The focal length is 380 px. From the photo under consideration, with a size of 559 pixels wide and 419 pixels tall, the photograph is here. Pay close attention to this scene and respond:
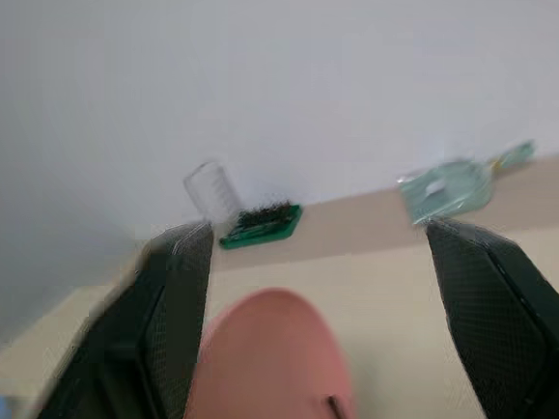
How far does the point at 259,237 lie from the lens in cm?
72.2

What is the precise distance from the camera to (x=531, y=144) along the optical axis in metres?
0.55

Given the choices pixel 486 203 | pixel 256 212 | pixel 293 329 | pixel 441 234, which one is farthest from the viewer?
pixel 256 212

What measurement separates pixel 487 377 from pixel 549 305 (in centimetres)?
2.1

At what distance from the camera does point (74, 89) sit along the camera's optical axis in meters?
0.83

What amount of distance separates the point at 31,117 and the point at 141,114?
1.024 ft

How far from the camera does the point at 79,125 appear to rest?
872 millimetres

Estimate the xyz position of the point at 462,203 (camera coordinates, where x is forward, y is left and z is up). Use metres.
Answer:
(0.519, -0.253, 0.009)

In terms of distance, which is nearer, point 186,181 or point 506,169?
point 506,169

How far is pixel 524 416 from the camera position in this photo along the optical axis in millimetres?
62

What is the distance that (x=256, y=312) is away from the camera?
0.737ft

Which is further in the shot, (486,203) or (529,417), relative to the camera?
(486,203)

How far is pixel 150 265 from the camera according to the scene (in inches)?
2.84

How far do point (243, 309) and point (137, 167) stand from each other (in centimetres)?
74.1

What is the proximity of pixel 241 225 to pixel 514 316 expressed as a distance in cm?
72.1

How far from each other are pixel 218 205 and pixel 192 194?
0.09 m

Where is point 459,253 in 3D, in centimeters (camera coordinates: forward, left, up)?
(8.3, -4.0, -1.0)

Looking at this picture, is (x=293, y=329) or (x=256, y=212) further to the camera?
(x=256, y=212)

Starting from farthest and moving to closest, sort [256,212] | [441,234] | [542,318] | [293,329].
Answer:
[256,212] → [293,329] → [441,234] → [542,318]

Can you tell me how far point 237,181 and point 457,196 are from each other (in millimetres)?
440

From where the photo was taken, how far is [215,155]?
2.621 ft

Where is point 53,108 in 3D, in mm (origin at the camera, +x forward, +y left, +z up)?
(872, 516, 231)

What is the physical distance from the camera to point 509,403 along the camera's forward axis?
66 millimetres
